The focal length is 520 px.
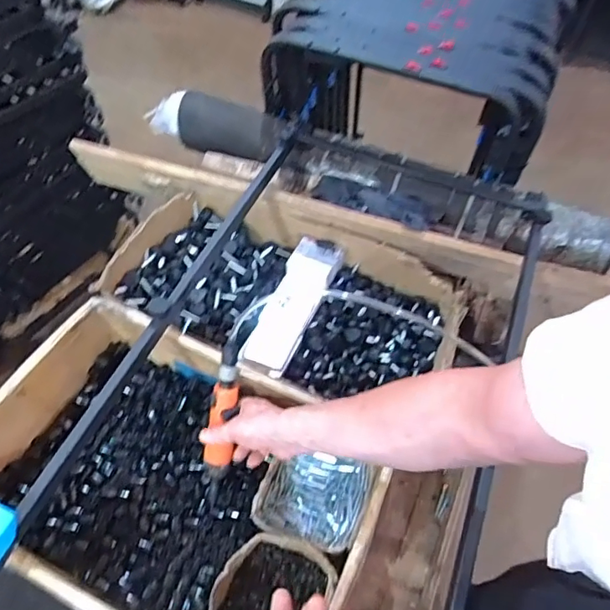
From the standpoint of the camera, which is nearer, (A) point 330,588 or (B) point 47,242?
(A) point 330,588

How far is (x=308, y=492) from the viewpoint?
0.80 meters

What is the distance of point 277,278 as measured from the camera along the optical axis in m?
1.01

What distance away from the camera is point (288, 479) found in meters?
0.82

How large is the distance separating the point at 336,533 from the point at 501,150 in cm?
72.2

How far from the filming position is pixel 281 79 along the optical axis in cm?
115.0

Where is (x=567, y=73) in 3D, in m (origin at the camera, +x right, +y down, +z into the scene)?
(1.146, -1.012, 2.268)

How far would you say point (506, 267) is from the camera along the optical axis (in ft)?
3.04

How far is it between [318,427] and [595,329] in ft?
1.05

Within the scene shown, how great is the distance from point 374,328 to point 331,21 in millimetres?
572

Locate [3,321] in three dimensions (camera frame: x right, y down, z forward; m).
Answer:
(-0.923, 0.050, 1.587)

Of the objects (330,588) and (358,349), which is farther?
(358,349)

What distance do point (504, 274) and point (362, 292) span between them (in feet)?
0.84

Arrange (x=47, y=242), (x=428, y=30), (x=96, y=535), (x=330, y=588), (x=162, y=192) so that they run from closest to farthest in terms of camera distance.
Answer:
(x=330, y=588)
(x=96, y=535)
(x=428, y=30)
(x=162, y=192)
(x=47, y=242)

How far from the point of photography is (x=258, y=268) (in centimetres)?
103.4

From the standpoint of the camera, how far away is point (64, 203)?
1.73 m

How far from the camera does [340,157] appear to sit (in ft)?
3.19

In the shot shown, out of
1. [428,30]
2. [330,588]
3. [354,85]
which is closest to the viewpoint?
[330,588]

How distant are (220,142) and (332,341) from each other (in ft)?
1.68

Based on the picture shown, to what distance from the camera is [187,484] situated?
0.80m

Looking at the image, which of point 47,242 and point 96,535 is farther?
point 47,242

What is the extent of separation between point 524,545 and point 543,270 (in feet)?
1.44

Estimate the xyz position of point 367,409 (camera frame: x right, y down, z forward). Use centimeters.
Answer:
(6.8, 11.3, 56.9)
